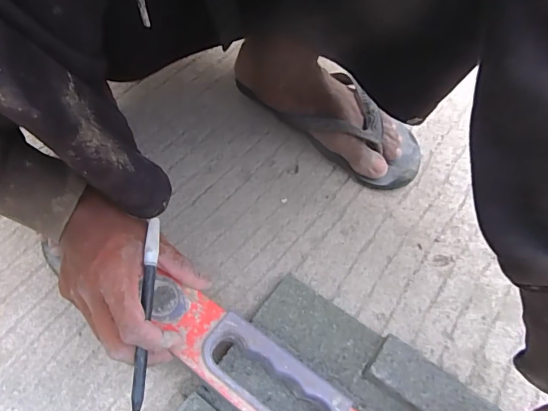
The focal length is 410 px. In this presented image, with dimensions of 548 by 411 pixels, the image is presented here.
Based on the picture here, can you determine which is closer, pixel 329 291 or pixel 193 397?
pixel 193 397

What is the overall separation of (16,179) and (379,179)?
1.195 ft

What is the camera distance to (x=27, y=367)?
31.0cm

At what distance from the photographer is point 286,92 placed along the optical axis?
480 mm

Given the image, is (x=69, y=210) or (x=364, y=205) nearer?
(x=69, y=210)

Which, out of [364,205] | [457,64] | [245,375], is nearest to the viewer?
[245,375]

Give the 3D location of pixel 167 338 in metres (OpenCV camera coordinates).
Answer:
(-0.076, 0.094, 0.270)

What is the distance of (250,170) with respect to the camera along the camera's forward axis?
18.77 inches

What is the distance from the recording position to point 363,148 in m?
0.474

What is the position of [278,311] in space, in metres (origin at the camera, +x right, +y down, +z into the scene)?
(0.002, 0.097, 0.368)

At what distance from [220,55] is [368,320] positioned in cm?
40.2

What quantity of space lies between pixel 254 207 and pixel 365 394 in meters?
0.210

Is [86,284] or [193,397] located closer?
[86,284]

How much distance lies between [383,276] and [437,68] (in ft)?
0.626

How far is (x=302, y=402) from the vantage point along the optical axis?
12.31 inches

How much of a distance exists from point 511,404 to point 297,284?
20.2 cm

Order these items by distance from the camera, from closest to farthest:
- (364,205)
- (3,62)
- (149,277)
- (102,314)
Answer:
(3,62), (102,314), (149,277), (364,205)

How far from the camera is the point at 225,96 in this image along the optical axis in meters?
0.536

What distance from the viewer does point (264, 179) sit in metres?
0.474

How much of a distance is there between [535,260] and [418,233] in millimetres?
217

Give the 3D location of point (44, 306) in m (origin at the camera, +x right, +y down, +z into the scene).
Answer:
(-0.215, 0.094, 0.343)

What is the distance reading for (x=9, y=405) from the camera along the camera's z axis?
292 mm

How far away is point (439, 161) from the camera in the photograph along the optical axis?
52.5 centimetres
